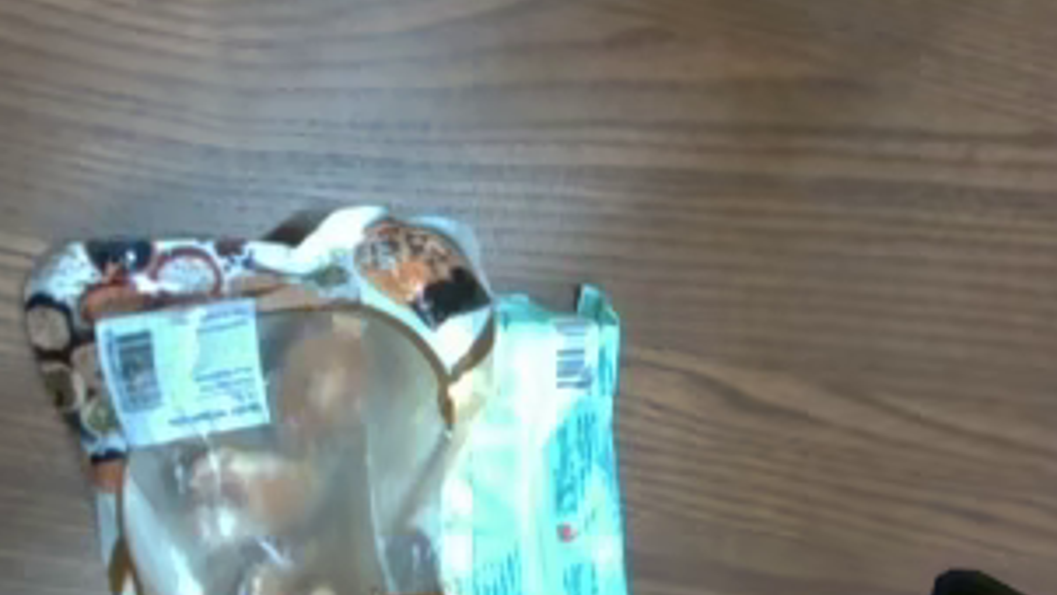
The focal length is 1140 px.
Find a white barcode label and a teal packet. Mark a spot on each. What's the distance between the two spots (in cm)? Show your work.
White barcode label: pixel (176, 355), depth ≈ 34.2 cm
Teal packet: pixel (537, 512), depth ≈ 37.4 cm
Difference across the image ≈ 12.6 cm
Depth difference = 37.4 - 34.2 = 3.2 cm
Straight-line distance = √(difference across the image² + depth difference²) = √(12.6² + 3.2²) = 13.0 cm
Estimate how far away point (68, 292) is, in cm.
35.3
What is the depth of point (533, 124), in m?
0.408
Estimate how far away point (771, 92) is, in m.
0.434
